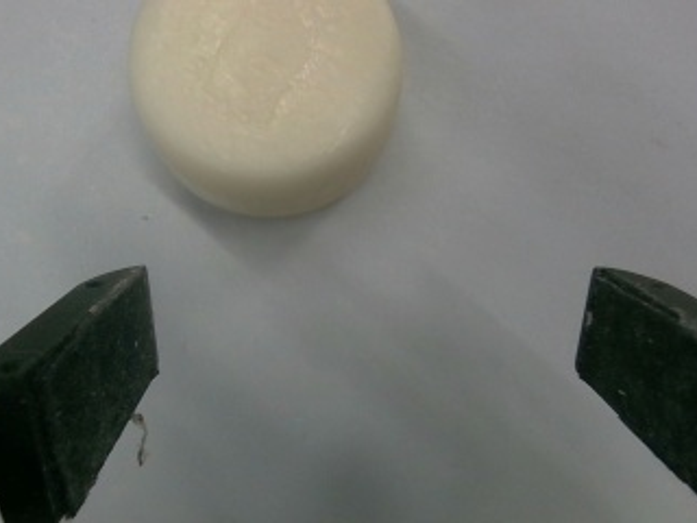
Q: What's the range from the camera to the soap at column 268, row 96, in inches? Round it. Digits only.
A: 4
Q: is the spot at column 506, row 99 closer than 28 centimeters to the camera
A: yes
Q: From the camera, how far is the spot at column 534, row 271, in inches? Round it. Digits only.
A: 5
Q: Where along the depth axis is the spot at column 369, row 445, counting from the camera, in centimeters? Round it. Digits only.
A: 13
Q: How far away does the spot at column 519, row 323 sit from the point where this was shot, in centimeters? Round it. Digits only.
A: 13
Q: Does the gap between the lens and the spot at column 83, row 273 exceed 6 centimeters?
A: yes
